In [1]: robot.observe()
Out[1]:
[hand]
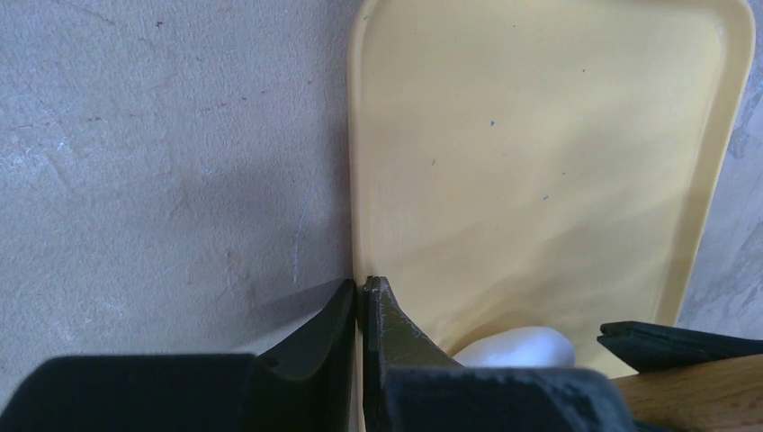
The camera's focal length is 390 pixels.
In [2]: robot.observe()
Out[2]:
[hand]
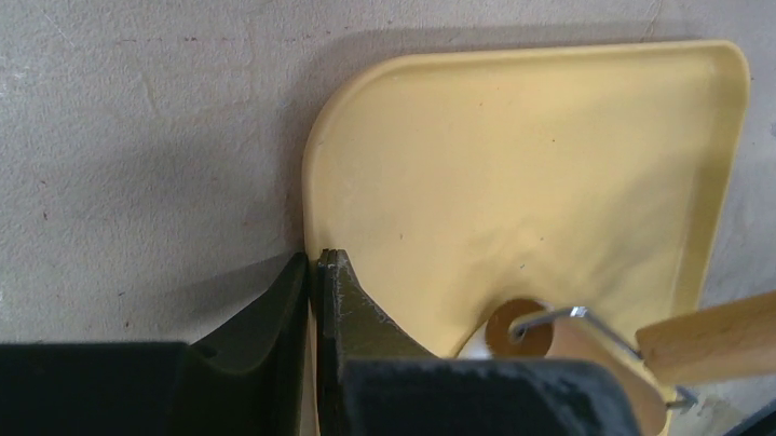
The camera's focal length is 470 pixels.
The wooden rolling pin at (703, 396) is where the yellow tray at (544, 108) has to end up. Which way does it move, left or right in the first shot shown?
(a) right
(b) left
(a)
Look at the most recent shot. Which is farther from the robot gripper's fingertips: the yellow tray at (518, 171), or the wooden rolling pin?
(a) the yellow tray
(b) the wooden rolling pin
(b)
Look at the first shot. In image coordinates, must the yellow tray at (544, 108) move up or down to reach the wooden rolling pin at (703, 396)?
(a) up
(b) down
(b)
